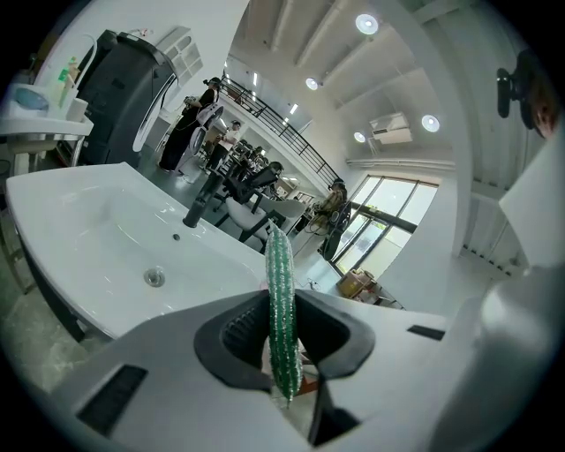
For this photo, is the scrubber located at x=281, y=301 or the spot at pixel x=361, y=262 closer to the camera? The scrubber located at x=281, y=301
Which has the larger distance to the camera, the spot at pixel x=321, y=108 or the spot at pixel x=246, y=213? The spot at pixel x=321, y=108
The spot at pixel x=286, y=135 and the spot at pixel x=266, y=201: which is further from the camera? The spot at pixel x=286, y=135
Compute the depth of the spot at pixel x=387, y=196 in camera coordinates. 3.99 meters
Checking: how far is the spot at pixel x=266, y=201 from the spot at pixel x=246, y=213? 0.25 meters
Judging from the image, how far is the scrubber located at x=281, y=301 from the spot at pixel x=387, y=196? 5.58 meters
